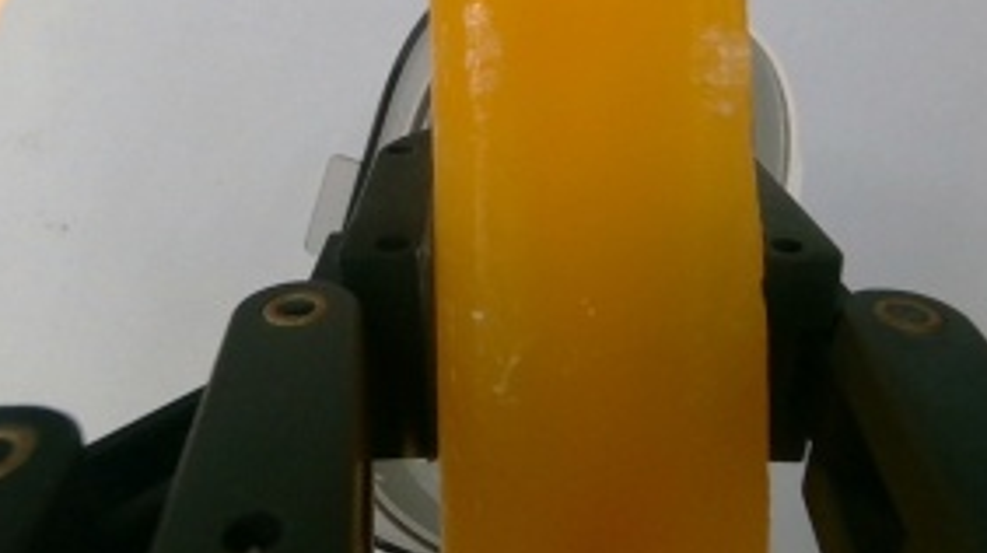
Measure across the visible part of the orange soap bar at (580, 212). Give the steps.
Actual size: about 3.3 cm
Edges: (434, 215), (756, 210)
Size in the image = sqrt((756 - 434)^2 + (215 - 210)^2) = 322 px
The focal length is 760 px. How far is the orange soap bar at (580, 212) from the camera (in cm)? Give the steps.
Depth = focal length * actual size / size in the image = 760 * 3.3 / 322 = 7.8 cm
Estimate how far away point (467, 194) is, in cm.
7.6
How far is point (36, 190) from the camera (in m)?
0.231
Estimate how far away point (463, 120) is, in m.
0.076
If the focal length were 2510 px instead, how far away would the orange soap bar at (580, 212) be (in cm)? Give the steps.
Depth = focal length * actual size / size in the image = 2510 * 3.3 / 322 = 25.7 cm
